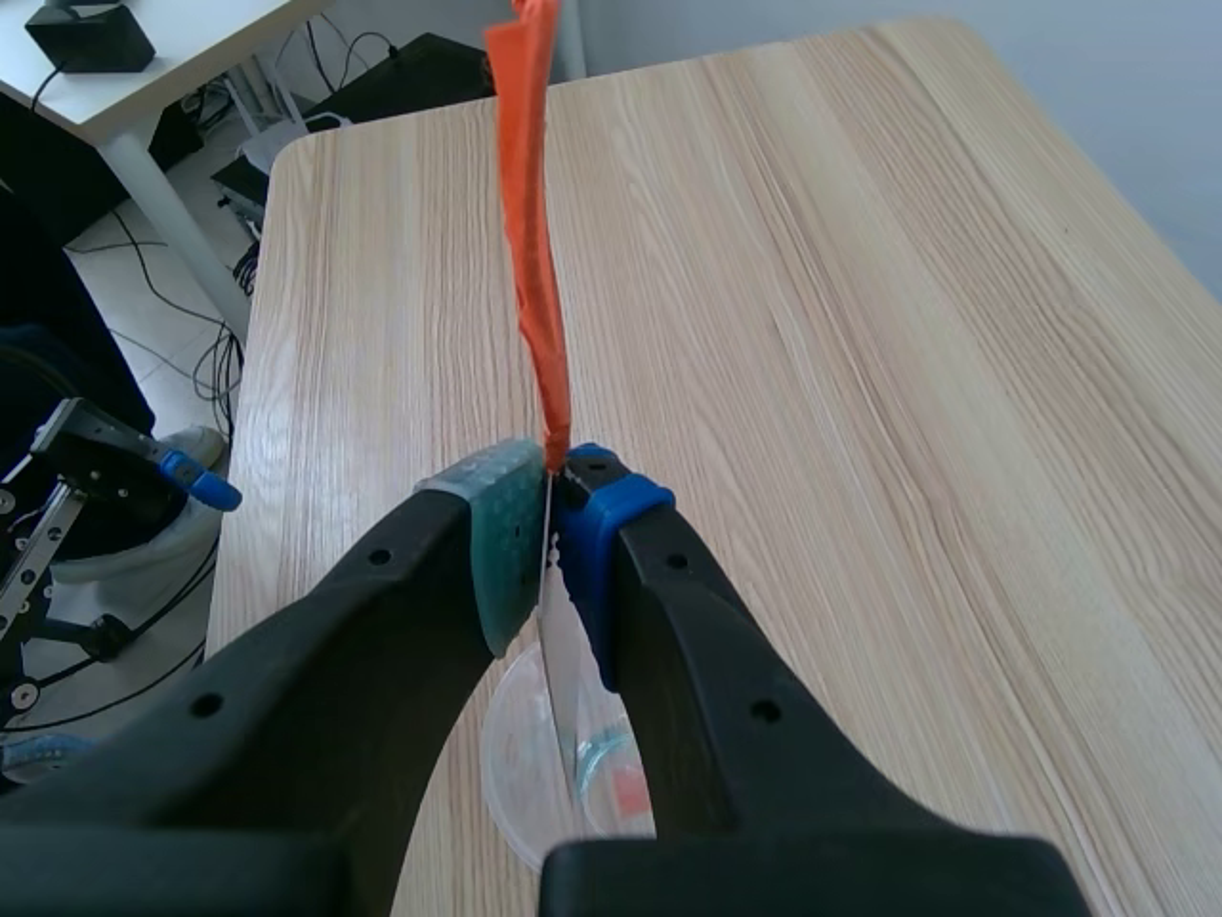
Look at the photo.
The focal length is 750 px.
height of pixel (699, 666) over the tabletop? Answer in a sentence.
Measured up from the tabletop, pixel (699, 666) is at 282 millimetres.

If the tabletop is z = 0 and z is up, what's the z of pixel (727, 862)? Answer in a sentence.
Measured up from the tabletop, pixel (727, 862) is at 301 millimetres.

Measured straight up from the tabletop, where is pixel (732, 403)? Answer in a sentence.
Pixel (732, 403) is 0 millimetres above the tabletop.

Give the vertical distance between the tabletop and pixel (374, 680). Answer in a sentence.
Pixel (374, 680) is 276 millimetres above the tabletop.

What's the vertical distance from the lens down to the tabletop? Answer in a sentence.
The lens's height over the tabletop is 354 millimetres.

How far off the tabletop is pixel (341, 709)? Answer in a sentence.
Pixel (341, 709) is 281 millimetres above the tabletop.

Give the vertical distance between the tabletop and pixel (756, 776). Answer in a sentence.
Measured up from the tabletop, pixel (756, 776) is at 290 millimetres.

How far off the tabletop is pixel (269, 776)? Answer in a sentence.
Relative to the tabletop, the height of pixel (269, 776) is 289 millimetres.

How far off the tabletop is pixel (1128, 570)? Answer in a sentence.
Pixel (1128, 570) is 0 millimetres above the tabletop.

